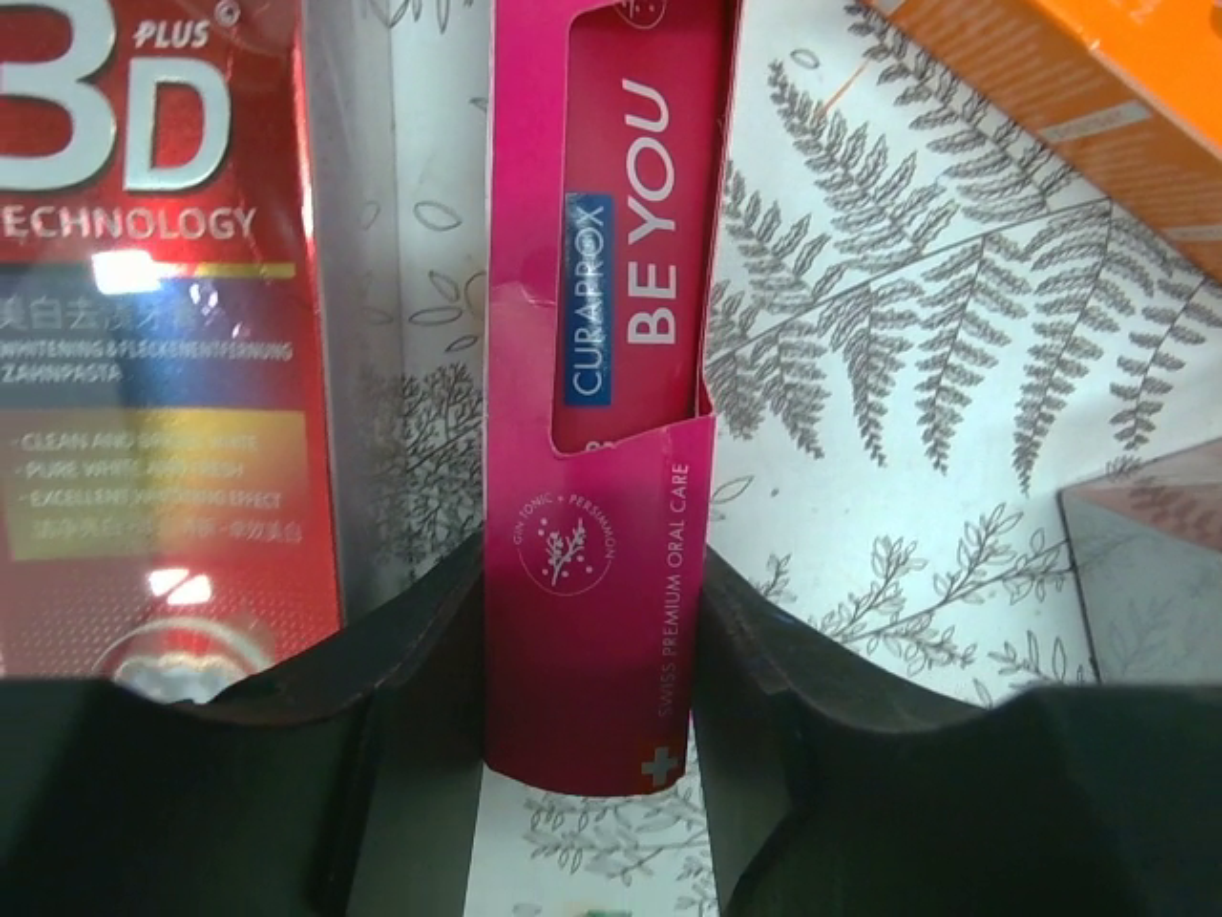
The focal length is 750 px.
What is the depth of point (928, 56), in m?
0.134
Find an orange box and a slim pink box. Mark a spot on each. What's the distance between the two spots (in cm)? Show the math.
Orange box: at (1114, 81), depth ≈ 10.7 cm
Slim pink box: at (604, 134), depth ≈ 10.8 cm
Gap across the image ≈ 7.4 cm
Depth gap = 10.8 - 10.7 = 0.1 cm
Straight-line distance = √(gap across the image² + depth gap²) = √(7.4² + 0.1²) = 7.4 cm
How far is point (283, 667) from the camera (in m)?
0.084
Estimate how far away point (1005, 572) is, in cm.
15.5
